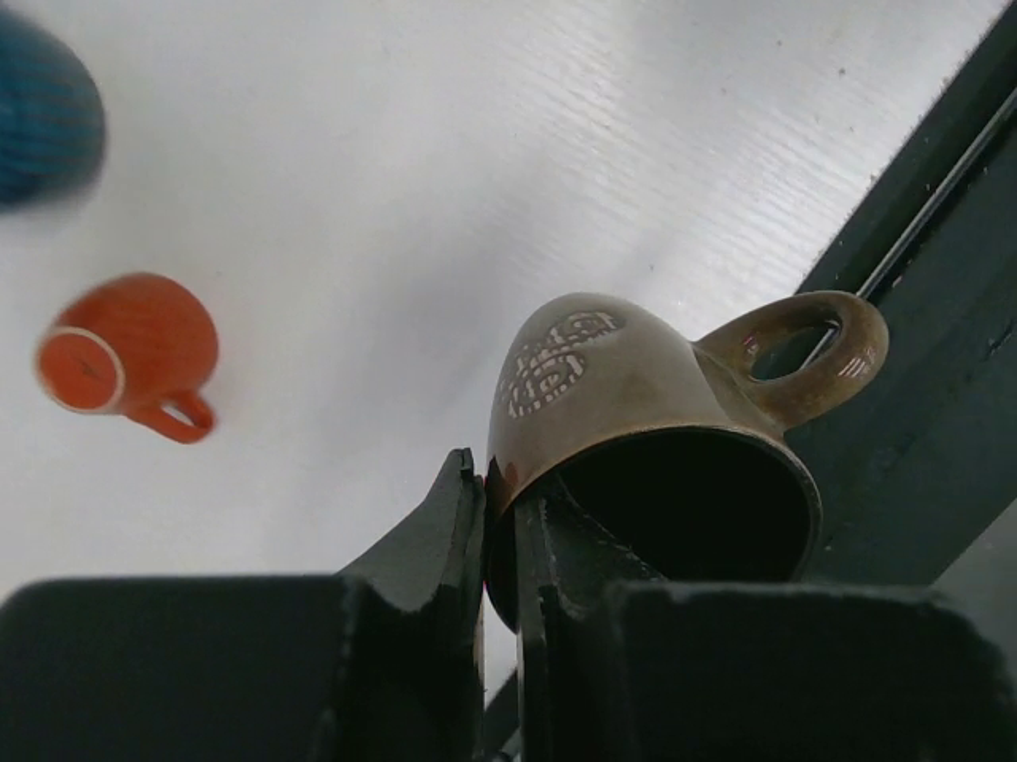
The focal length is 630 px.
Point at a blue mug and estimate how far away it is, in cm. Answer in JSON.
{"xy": [51, 103], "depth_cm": 23.7}
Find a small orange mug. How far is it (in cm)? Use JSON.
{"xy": [132, 350], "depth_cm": 25.5}
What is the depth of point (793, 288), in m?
0.287
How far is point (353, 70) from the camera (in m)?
0.262
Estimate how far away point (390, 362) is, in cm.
30.3
